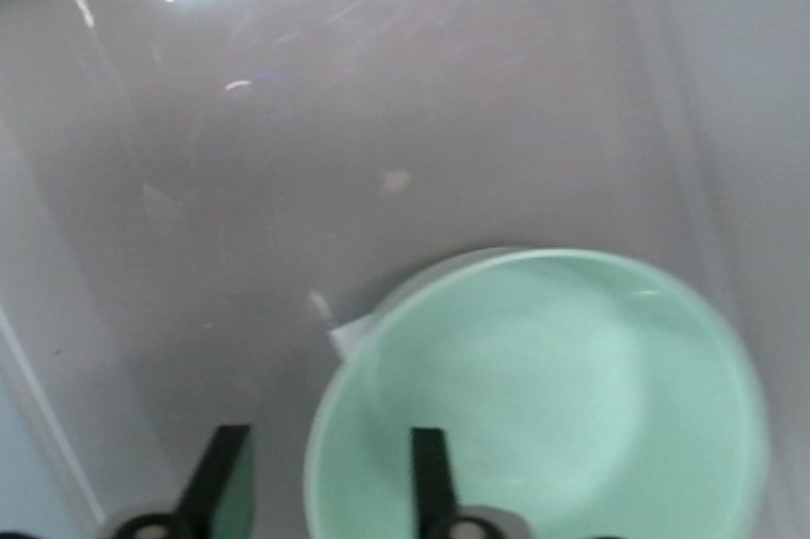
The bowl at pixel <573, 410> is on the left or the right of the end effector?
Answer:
Right
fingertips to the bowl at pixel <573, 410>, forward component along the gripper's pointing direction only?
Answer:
84 millimeters
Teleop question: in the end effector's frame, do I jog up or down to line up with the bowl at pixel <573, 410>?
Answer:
Down
